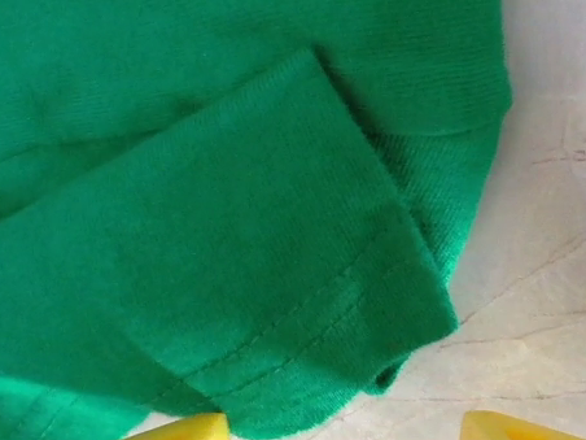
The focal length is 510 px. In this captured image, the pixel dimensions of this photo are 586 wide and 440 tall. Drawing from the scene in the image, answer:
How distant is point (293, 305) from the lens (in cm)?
9.1

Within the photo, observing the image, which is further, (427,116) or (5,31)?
(5,31)

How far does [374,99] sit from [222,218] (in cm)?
3.4

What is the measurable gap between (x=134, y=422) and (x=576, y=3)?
122mm

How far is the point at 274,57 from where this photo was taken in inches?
3.41

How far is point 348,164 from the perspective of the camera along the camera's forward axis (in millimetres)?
84

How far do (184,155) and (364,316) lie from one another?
43 mm

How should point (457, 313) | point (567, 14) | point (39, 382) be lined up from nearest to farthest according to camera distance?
point (567, 14)
point (457, 313)
point (39, 382)

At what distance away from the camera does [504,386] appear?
93mm

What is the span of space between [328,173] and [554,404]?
0.201ft

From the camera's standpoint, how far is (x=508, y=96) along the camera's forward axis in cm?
7.6

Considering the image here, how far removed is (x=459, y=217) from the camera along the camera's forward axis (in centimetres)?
8.4

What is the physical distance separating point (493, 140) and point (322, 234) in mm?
32

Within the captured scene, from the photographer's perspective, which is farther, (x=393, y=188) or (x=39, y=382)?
(x=39, y=382)

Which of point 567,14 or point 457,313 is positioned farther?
point 457,313

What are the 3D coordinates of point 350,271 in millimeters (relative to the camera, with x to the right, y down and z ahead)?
(10, 9, 88)

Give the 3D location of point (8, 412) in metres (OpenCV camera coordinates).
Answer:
(-0.072, 0.049, 0.132)

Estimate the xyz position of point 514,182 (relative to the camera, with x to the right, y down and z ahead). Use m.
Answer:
(0.036, -0.006, 0.080)

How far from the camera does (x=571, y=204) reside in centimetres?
7.8

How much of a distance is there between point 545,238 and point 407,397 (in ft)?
0.140

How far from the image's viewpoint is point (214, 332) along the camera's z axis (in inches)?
3.79

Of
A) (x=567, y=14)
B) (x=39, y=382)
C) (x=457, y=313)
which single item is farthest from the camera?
(x=39, y=382)

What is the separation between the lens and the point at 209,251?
0.095 metres
